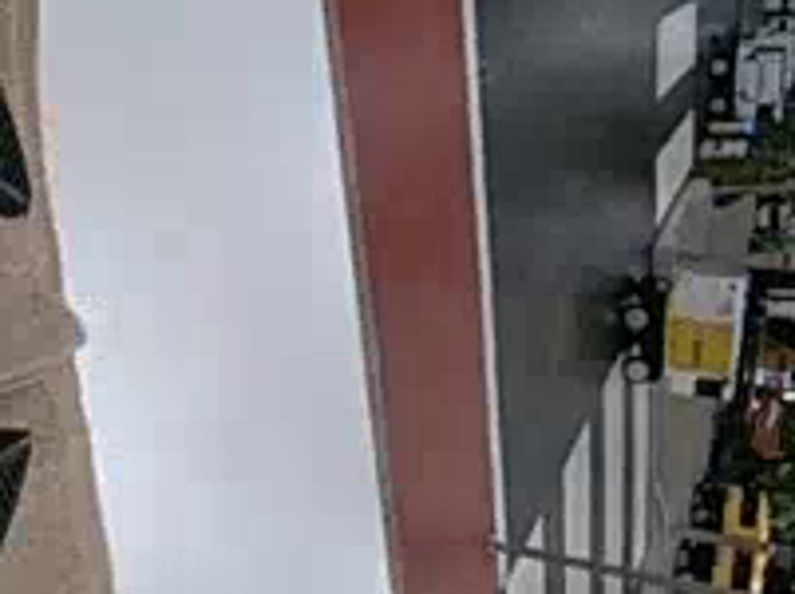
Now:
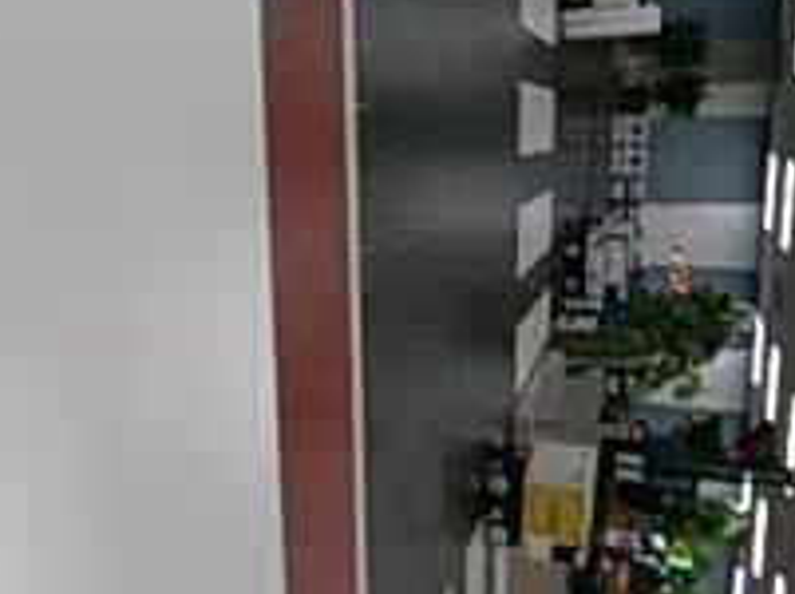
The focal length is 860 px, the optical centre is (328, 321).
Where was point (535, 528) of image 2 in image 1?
[678, 362]
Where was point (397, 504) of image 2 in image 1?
[528, 340]
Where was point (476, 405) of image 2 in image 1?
[612, 237]
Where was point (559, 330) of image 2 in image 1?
[705, 157]
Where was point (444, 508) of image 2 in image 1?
[580, 340]
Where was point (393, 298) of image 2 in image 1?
[518, 122]
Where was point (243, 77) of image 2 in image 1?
out of view
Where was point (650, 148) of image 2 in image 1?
out of view
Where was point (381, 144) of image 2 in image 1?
out of view
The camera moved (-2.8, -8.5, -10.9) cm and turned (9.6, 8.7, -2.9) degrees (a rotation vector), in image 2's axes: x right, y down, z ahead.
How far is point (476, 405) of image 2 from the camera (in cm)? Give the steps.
Match in image 1: (612, 237)
Lens distortion: small
Without the rotation = (612, 237) rotated by (-9.6, -8.7, 2.9) degrees = (473, 393)
Parallax in y = 393 − 405 = -12 px
Pixels from centre = 393 − 321 = 72 px
Depth = (focal length × move down − pixels from centre × move ahead) / parallax = (860 × (-8.5) − 72 × (-10.9)) / (-12) = (-7310 − (-784.8)) / (-12) = -6525.2 / (-12) = 543.8 cm
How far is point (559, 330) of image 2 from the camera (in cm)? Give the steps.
Match in image 1: (705, 157)
Lens distortion: small
Without the rotation = (705, 157) rotated by (-9.6, -8.7, 2.9) degrees = (557, 323)
Parallax in y = 323 − 330 = -7 px, too small to triangulate
Estimated depth ≈ 880.5 cm
